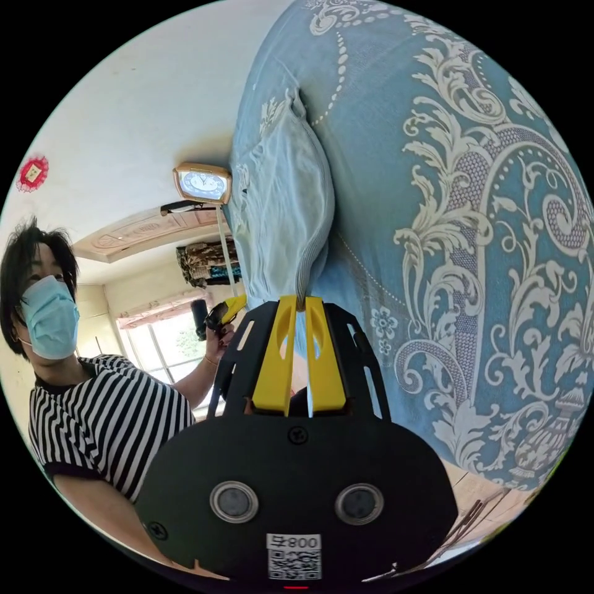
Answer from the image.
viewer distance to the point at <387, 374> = 22.3 centimeters
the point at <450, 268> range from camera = 12.2 centimeters
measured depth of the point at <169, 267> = 277.2 centimeters
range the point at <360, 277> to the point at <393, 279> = 5.7 centimeters
